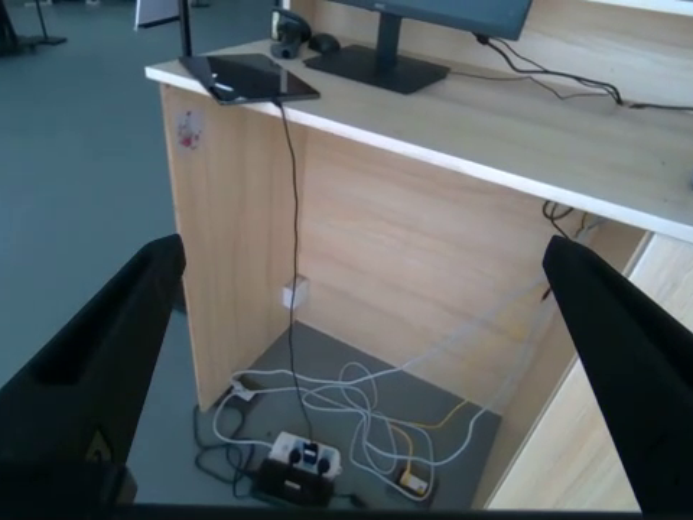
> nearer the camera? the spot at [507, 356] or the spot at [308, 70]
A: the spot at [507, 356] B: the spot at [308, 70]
B
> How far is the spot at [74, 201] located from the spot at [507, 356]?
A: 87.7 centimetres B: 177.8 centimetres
B
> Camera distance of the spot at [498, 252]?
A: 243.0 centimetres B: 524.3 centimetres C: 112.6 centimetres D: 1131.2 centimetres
C
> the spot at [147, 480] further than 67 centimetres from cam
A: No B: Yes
B
